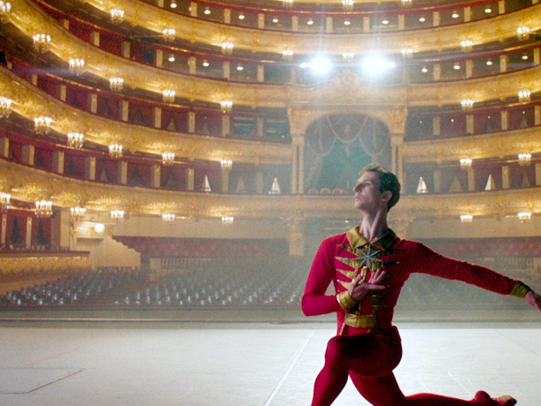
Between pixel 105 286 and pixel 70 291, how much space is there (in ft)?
4.73

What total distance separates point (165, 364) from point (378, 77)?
27333 mm

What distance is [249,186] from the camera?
102 feet

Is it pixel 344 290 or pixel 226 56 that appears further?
pixel 226 56

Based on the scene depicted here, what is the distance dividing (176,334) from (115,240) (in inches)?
819

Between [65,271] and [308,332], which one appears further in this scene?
[65,271]

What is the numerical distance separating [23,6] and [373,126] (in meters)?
17.3

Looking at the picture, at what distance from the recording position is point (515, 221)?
86.4ft

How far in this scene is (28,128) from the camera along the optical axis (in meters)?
20.9

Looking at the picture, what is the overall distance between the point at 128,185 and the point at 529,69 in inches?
822

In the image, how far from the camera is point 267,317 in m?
8.85

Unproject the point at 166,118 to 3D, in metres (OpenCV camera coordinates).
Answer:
(-5.58, -4.70, 30.43)

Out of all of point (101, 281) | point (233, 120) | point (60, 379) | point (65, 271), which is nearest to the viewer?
point (60, 379)

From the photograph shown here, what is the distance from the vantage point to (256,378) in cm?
421

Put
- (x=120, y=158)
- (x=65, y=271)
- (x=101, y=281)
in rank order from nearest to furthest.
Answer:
(x=101, y=281) < (x=65, y=271) < (x=120, y=158)

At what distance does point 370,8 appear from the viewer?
3259cm

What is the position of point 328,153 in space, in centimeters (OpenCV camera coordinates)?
(339, -284, 3009)

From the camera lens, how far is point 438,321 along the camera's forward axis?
7987mm

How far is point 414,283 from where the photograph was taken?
14574mm

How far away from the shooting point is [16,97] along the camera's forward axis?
63.0 ft

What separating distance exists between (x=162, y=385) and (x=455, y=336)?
3.91 meters

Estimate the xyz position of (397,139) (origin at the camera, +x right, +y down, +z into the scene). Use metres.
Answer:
(7.09, -3.54, 28.46)

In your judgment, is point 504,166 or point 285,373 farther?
point 504,166
